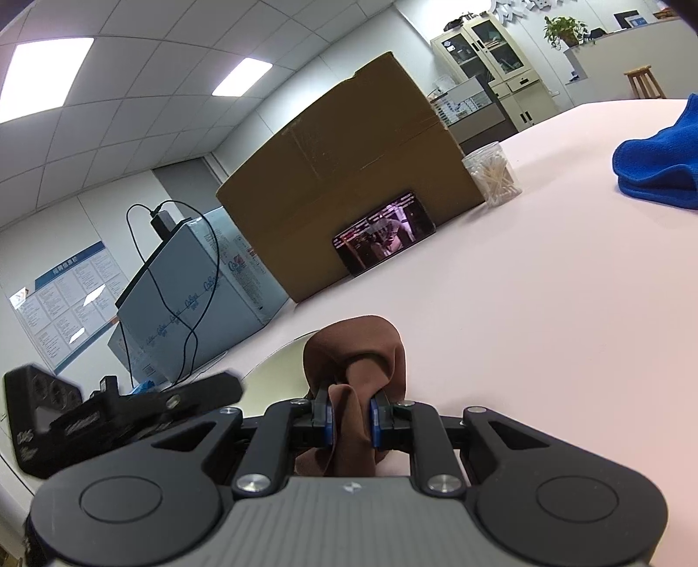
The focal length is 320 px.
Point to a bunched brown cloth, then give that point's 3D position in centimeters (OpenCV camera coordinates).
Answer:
(356,353), at (0.2, 1.7, 12.8)

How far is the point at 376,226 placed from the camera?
0.525 meters

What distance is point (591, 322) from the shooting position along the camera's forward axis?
151 millimetres

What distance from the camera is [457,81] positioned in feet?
9.496

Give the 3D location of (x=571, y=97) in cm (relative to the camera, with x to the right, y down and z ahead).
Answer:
(252.4, -241.8, 245.4)

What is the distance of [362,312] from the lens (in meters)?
0.398

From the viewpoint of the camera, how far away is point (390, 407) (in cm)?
10.5

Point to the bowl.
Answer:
(279, 375)

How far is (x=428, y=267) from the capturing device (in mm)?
386

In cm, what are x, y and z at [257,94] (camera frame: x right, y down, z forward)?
(-121.6, -282.7, 346.1)

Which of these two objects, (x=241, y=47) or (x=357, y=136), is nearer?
(x=357, y=136)

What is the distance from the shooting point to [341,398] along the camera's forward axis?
0.368ft

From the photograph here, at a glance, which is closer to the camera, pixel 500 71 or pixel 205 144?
pixel 500 71

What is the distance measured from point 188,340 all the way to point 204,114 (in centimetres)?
355.5

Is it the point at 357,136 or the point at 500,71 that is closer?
the point at 357,136

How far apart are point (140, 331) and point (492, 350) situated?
95.5cm

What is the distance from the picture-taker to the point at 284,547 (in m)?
0.039

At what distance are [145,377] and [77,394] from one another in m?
1.082

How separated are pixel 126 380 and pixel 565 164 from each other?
10.291 feet
